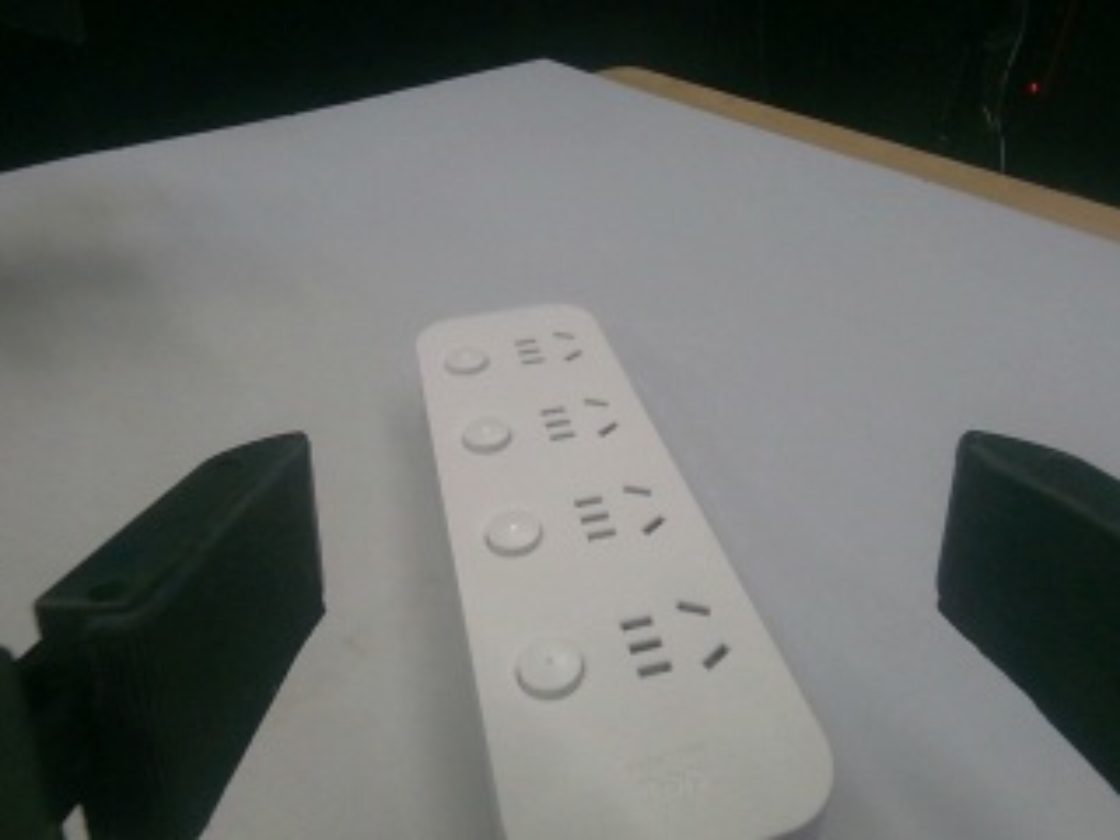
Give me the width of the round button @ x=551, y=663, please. around 14mm
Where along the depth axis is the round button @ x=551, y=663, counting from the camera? around 167mm
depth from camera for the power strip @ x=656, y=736 around 155mm
